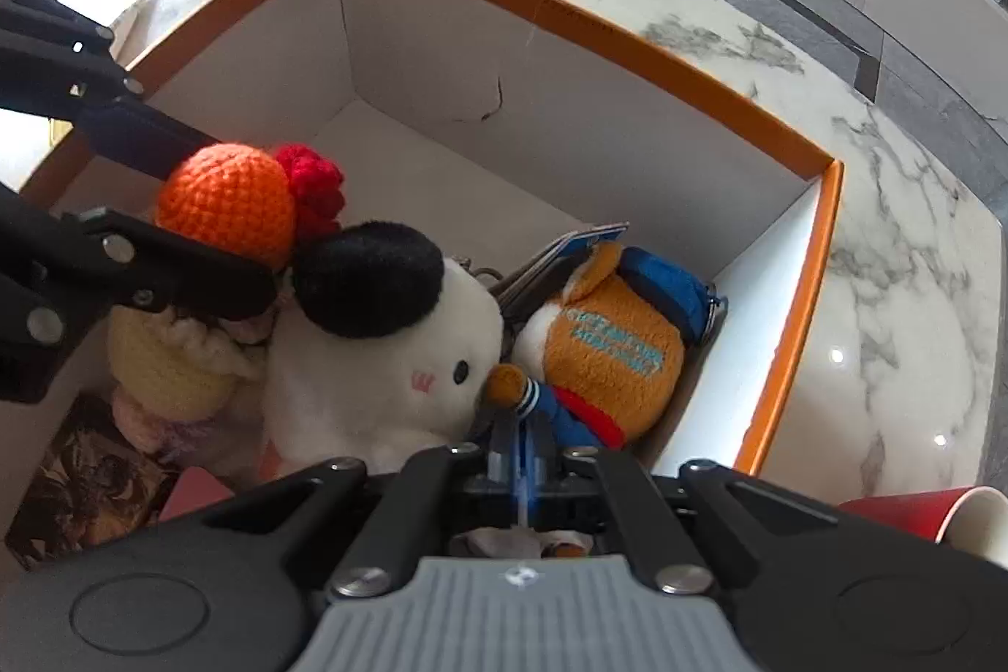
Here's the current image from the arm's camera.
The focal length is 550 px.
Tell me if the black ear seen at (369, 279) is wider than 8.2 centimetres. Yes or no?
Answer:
No
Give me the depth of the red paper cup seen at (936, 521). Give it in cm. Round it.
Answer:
About 14 centimetres
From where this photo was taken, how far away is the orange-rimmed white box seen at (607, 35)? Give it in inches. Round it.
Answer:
About 6 inches
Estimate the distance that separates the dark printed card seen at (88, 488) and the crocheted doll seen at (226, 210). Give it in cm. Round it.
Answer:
About 15 centimetres
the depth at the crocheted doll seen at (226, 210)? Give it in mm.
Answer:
About 115 millimetres
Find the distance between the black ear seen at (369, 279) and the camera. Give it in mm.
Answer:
About 127 millimetres
